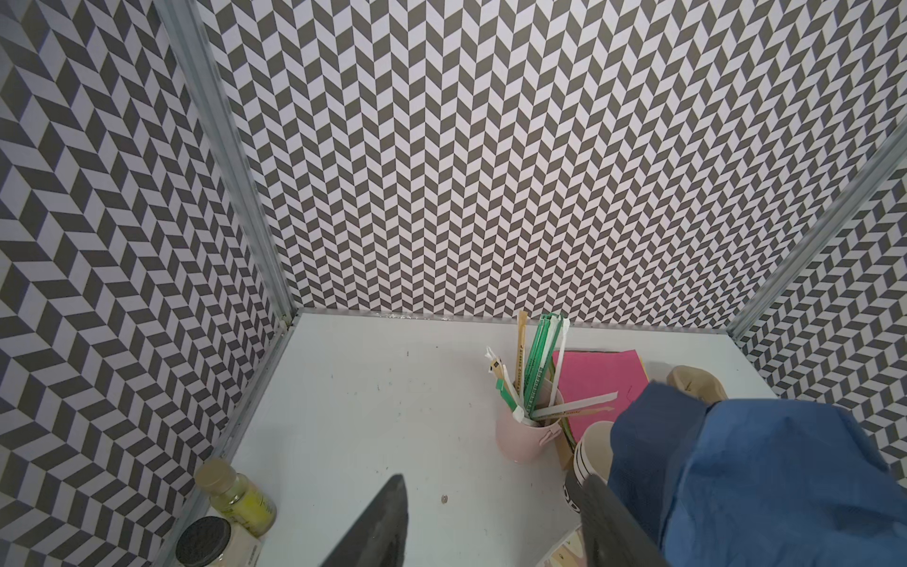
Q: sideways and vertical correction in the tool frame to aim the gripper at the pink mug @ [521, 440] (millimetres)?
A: right: 66 mm, down: 313 mm
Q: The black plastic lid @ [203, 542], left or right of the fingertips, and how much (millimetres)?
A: left: 290 mm
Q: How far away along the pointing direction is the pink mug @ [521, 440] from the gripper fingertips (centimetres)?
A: 29.2 cm
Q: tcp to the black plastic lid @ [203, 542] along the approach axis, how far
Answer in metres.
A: 0.130 m
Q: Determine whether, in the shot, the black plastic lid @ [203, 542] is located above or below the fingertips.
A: below
